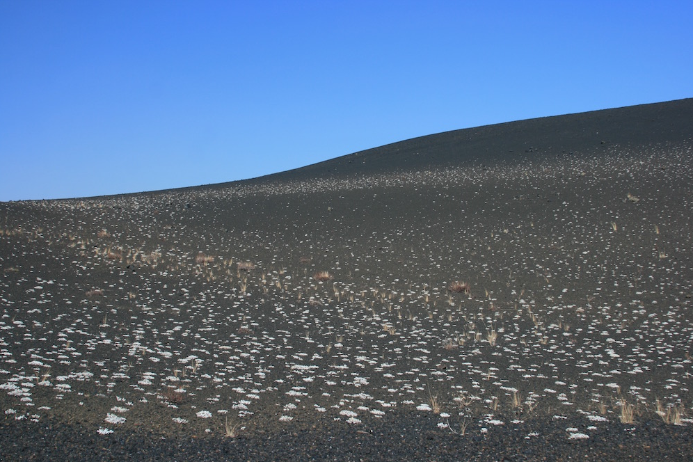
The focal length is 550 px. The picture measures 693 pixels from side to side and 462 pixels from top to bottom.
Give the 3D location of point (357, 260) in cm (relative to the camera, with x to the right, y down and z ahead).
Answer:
(52, 135, 2519)

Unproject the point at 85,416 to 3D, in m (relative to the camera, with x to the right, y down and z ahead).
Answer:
(-4.00, 2.85, 8.51)

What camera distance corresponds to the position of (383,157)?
175ft

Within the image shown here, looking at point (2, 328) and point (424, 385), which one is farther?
point (2, 328)

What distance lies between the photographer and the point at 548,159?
4185 centimetres

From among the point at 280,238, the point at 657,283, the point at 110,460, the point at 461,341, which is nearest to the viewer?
the point at 110,460

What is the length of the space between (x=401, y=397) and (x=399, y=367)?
2.11 m

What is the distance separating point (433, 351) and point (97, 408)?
8.01m

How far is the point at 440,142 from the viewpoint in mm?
55912

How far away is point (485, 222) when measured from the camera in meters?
30.1

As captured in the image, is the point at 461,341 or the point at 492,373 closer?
the point at 492,373

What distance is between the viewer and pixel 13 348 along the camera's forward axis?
11764mm

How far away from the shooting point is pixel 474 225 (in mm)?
29782

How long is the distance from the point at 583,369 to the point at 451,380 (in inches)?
124

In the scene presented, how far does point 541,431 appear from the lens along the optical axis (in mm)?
8483

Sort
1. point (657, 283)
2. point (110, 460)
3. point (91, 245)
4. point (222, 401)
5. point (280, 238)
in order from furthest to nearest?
point (280, 238) → point (91, 245) → point (657, 283) → point (222, 401) → point (110, 460)

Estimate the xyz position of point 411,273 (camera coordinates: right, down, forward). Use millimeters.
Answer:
(2732, 1797, 23249)

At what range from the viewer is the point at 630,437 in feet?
26.8

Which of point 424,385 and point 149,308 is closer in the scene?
point 424,385

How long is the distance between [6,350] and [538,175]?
33.7 metres

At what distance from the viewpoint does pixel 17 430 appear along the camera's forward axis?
7.81 m

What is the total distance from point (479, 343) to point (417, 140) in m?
47.0

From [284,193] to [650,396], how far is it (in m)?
32.7
